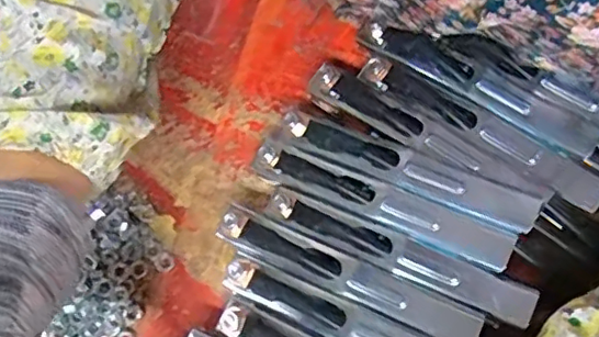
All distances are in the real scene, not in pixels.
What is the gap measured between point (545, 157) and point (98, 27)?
0.826ft

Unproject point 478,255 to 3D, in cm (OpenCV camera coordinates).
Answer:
(9.8, 4.7, 33.7)

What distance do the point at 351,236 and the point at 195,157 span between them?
13.3cm

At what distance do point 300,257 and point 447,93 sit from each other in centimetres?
13.2

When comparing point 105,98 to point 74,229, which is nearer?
point 74,229

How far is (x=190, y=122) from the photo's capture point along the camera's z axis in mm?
441

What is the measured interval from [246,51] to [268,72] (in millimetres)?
23

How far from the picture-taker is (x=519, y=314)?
0.33 m

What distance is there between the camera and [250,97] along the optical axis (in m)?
0.45

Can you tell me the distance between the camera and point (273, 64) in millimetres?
451

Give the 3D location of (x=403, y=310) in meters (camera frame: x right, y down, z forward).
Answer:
(0.057, 0.078, 0.342)

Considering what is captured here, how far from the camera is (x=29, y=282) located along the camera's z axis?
0.773ft

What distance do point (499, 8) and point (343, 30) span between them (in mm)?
179

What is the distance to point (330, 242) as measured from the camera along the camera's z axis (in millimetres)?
368

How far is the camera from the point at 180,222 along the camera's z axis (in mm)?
425

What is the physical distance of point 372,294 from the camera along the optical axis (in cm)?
35.0

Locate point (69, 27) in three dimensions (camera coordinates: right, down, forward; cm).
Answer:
(-10.8, -6.6, 29.5)

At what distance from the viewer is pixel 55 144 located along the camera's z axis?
10.86 inches

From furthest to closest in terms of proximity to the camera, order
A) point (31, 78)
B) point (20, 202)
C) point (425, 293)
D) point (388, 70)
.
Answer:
1. point (388, 70)
2. point (425, 293)
3. point (31, 78)
4. point (20, 202)

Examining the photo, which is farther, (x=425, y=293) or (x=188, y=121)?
(x=188, y=121)

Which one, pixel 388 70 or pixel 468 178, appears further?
pixel 388 70

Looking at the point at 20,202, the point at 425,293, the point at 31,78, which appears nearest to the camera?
the point at 20,202

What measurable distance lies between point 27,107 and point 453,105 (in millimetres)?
234
